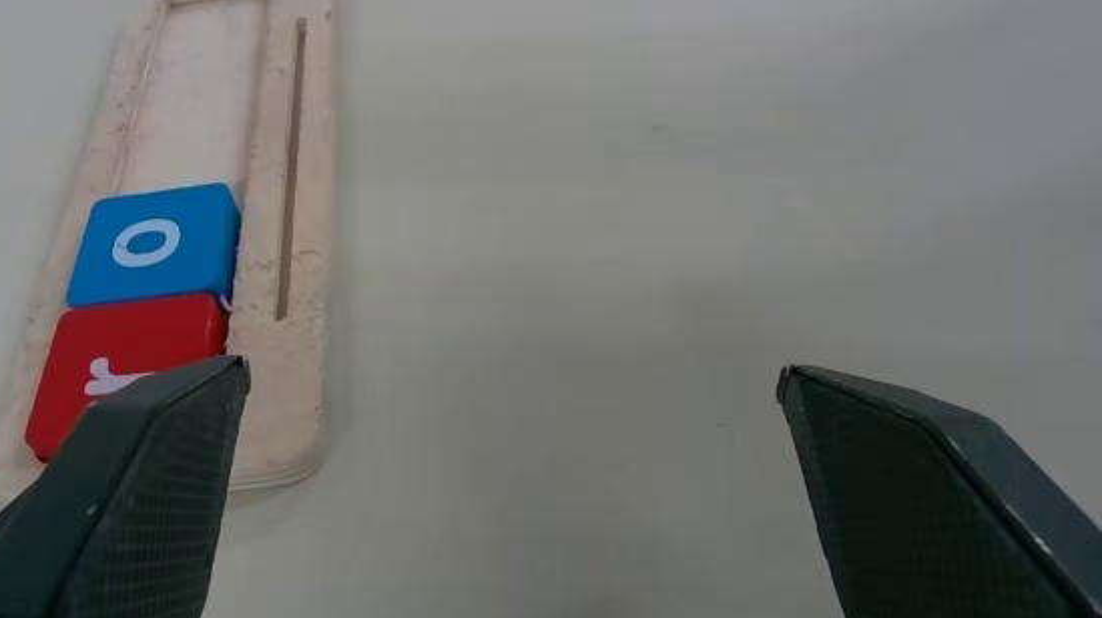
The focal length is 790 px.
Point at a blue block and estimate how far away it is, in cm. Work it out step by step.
Location: (159, 243)
Edge pixels: (80, 247), (237, 240)
Apparent size = √((237 − 80)² + (247 − 240)²) = 157 px
Actual size ≈ 3.5 cm
Depth = focal length × actual size ÷ apparent size = 790 × 3.5 ÷ 157 = 17.6 cm
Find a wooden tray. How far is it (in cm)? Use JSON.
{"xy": [221, 83], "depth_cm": 22.5}
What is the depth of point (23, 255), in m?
0.188
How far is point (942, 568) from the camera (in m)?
0.070
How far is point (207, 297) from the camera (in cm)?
15.9
